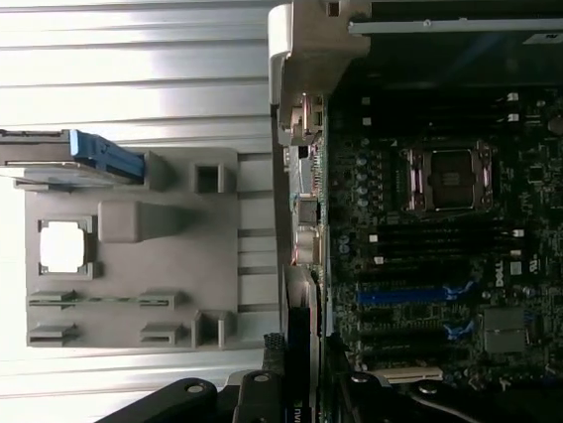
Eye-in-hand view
As a diptych made by cutting this image in two, which panel shows the CPU socket, right or left?
right
Imagine arms parked at each side of the frame. Which arm, right or left, would need to stretch less to reach the CPU socket?
right
